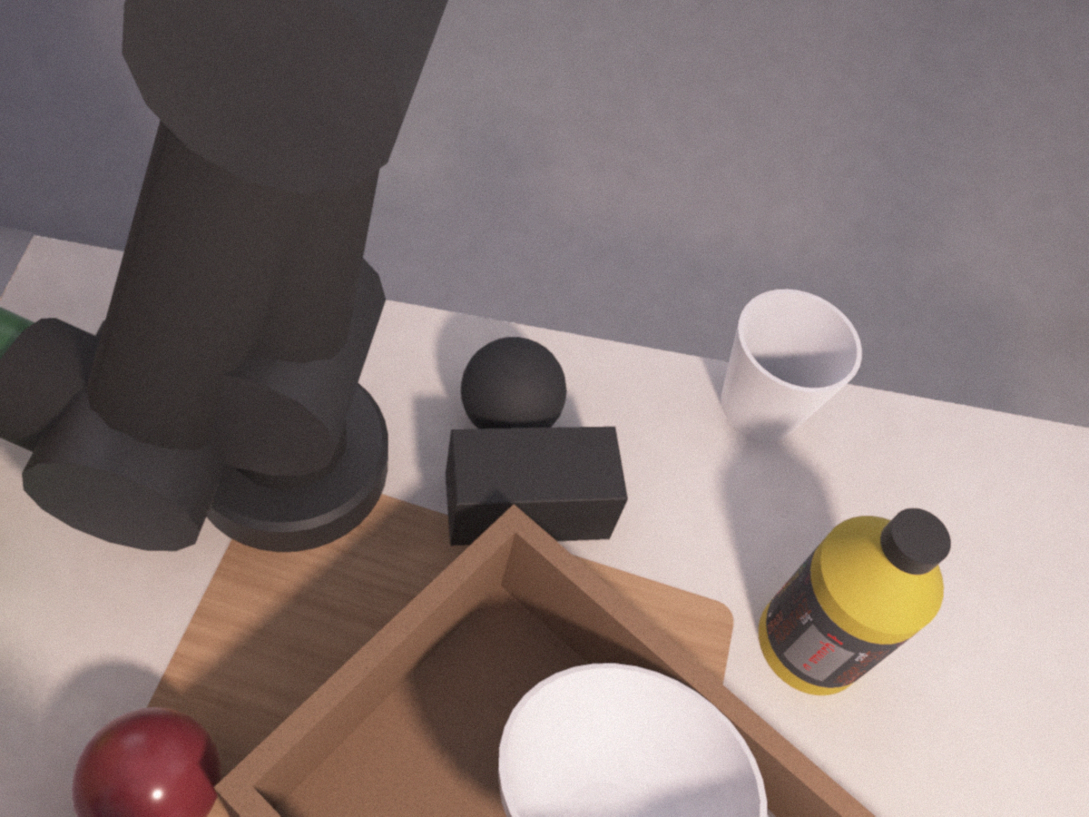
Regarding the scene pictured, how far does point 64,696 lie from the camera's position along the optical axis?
21.11 inches

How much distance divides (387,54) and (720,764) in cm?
35.9

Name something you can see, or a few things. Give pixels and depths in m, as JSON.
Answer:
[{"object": "box", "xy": [535, 480], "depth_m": 0.583}, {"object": "cup", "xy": [791, 354], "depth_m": 0.696}]

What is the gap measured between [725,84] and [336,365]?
2089mm

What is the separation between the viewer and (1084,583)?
666mm

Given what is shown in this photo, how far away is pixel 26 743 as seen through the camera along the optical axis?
521 mm

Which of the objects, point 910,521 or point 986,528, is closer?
point 910,521

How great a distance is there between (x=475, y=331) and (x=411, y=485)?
12.8 cm

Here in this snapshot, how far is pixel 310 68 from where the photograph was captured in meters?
0.310

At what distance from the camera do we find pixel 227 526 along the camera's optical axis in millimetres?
580

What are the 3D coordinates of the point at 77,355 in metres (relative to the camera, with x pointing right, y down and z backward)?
(-0.235, -0.027, -0.515)

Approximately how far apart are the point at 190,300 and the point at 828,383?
416mm

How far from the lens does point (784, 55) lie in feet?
8.114

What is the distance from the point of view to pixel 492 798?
1.760ft

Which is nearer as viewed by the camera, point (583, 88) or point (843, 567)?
point (843, 567)

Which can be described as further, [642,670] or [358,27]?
[642,670]

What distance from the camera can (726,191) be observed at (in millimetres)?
2188

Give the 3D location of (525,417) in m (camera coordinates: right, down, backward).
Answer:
(-0.011, 0.005, -0.614)
